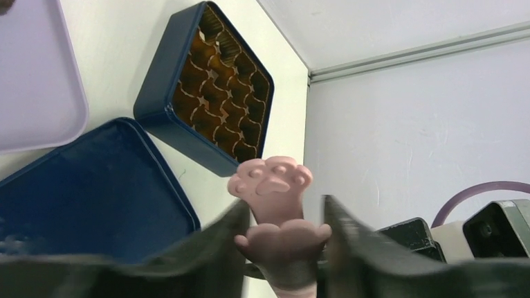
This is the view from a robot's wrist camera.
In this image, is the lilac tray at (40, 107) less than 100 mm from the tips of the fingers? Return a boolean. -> False
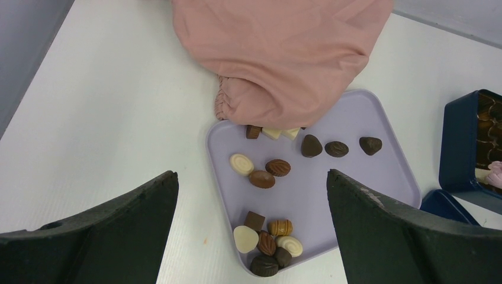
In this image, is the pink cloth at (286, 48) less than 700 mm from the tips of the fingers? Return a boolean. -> True
